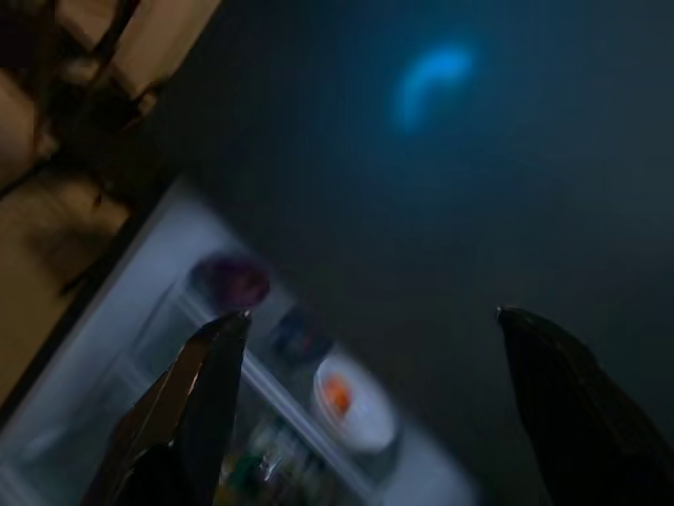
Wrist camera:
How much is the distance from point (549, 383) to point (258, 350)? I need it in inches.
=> 27.5 in
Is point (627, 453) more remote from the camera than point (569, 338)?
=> No
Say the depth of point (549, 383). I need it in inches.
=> 3.4 in
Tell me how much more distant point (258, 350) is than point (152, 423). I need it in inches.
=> 26.5 in
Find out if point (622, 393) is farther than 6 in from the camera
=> No
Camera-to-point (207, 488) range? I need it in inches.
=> 3.1 in
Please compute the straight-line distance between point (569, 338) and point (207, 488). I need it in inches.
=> 3.1 in
